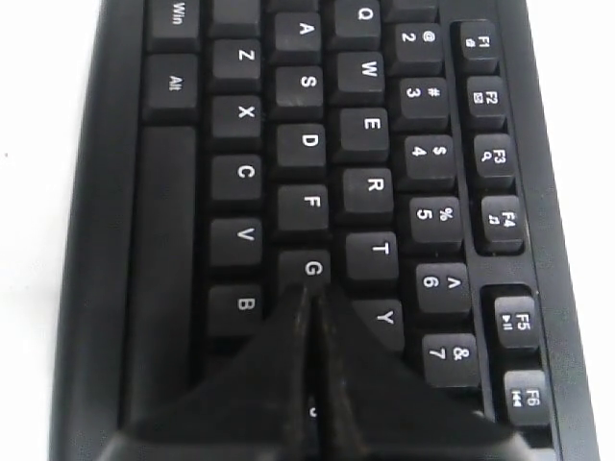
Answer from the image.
the 3d offset from hand to the keyboard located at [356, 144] in hand frame
Answer in m. Answer: right by 0.01m, then up by 0.04m, then forward by 0.04m
